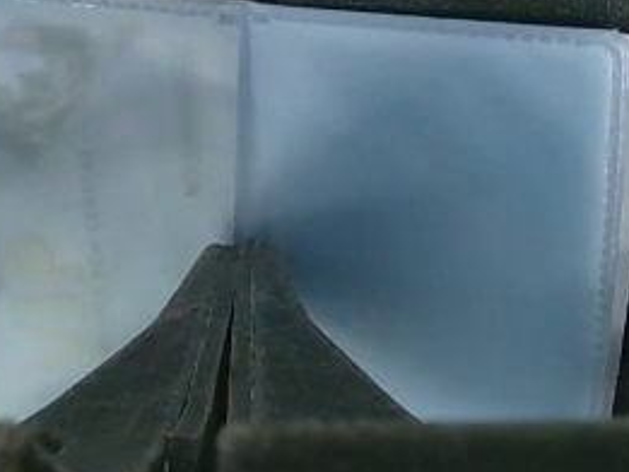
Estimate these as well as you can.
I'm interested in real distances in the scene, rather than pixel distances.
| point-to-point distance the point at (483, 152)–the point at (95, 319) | 7.0 centimeters |
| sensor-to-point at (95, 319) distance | 15.5 centimeters |
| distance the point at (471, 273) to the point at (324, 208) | 2.2 centimeters |
